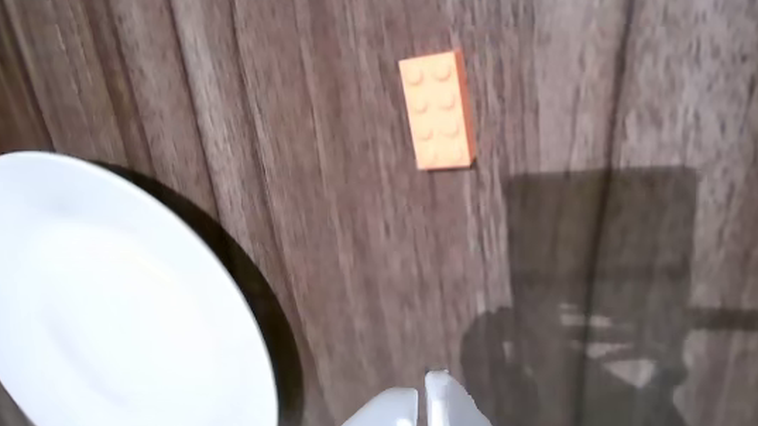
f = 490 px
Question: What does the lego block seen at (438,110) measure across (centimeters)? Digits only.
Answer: 1.9

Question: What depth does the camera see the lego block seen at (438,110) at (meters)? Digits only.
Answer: 0.151

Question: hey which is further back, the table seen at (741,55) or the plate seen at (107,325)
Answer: plate

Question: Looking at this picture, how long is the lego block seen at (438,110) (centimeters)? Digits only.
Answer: 3.5

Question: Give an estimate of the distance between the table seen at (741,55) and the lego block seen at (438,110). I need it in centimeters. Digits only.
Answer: 7.9

